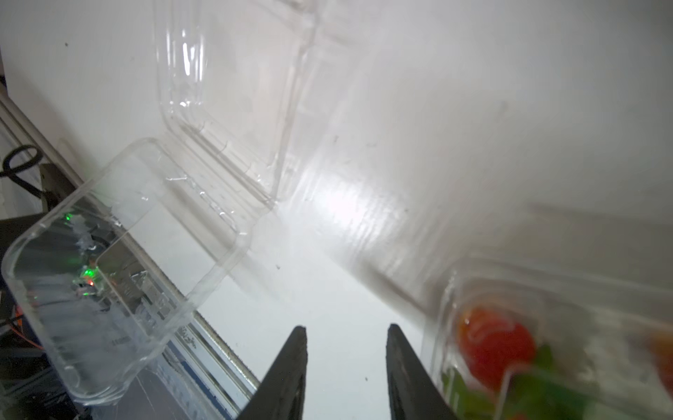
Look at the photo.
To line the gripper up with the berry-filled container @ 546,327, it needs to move 7.9 cm to the right.
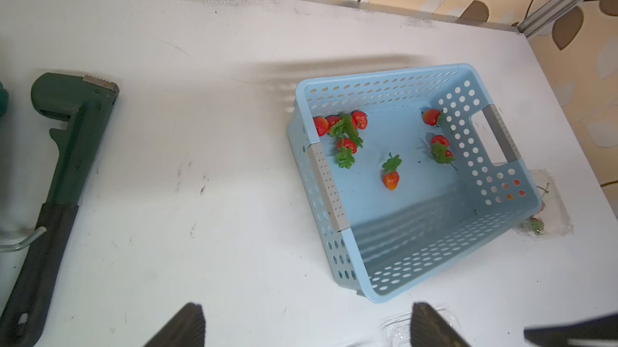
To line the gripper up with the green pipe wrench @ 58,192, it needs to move 21.6 cm to the left.
